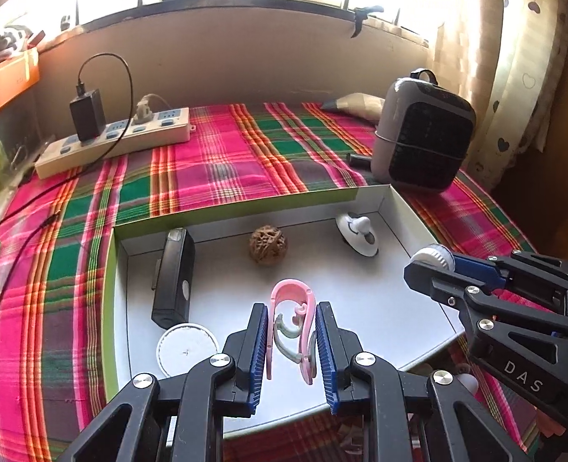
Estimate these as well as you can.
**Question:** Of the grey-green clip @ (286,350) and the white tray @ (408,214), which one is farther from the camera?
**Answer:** the white tray

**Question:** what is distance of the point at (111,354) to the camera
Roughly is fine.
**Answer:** ~0.10 m

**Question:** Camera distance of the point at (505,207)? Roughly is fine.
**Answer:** ~0.71 m

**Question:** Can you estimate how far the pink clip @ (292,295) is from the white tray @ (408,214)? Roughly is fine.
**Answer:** ~0.14 m

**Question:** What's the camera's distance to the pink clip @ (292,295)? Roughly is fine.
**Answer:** ~0.12 m

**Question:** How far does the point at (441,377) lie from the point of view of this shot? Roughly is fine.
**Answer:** ~0.06 m

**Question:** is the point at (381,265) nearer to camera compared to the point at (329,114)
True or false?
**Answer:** true

